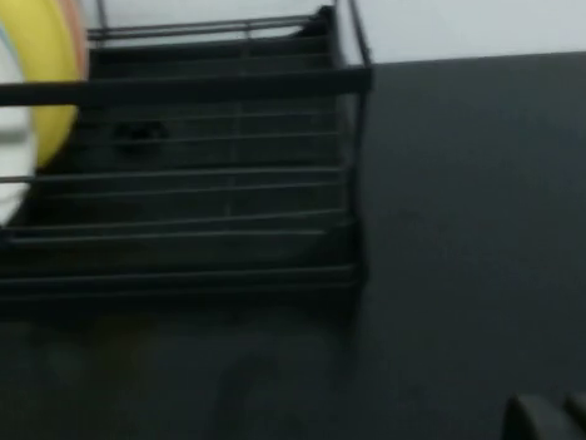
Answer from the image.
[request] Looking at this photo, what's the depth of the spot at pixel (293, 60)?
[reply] It's roughly 0.640 m from the lens.
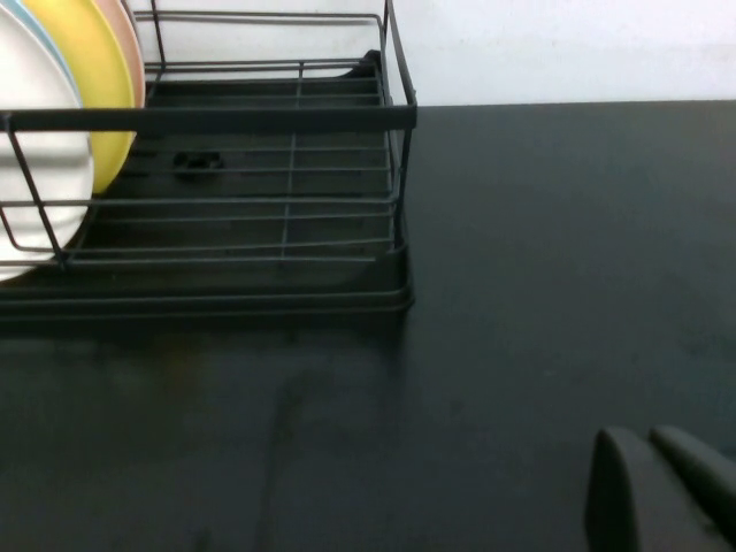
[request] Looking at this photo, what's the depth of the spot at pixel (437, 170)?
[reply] It's roughly 0.559 m from the lens.
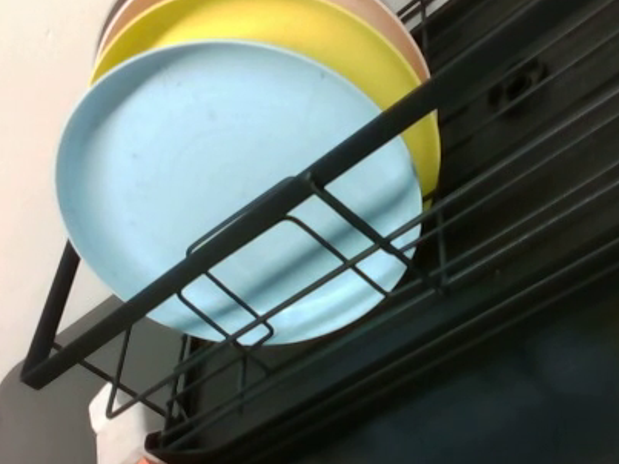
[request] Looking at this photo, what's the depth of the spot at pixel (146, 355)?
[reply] It's roughly 0.687 m from the lens.
